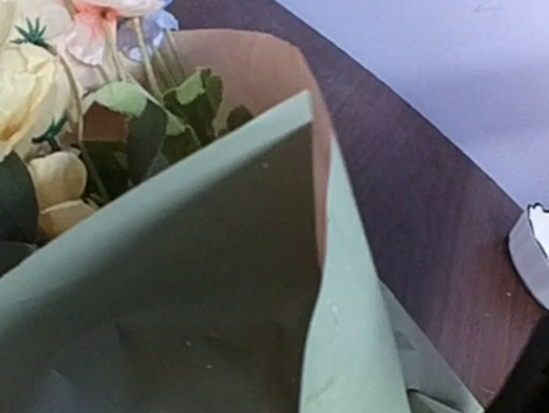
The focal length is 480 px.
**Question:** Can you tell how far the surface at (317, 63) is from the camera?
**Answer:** 53.4 cm

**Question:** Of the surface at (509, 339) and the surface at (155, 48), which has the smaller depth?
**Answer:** the surface at (155, 48)

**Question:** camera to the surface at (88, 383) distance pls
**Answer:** 15.2 cm

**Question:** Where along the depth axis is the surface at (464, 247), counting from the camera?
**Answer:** 43.9 cm

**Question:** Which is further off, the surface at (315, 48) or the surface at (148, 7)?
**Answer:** the surface at (315, 48)

